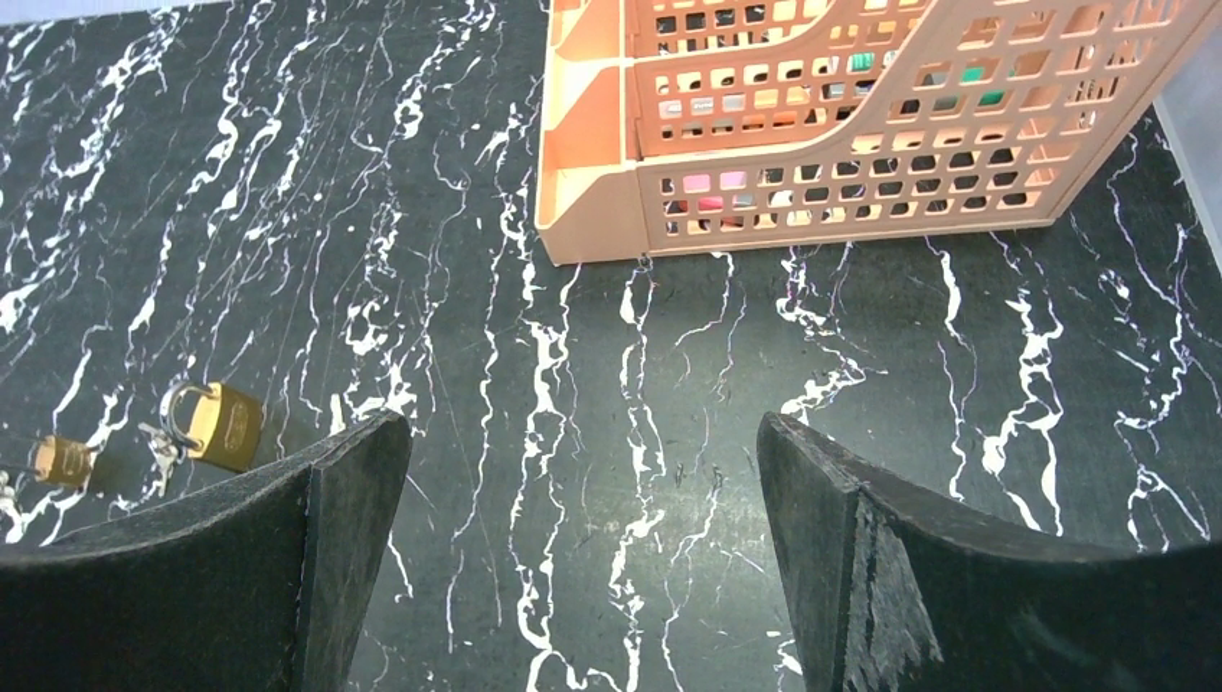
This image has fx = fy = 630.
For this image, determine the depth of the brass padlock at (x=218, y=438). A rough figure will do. Estimated at 377 mm.
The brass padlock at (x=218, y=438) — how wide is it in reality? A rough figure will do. 46 mm or so.
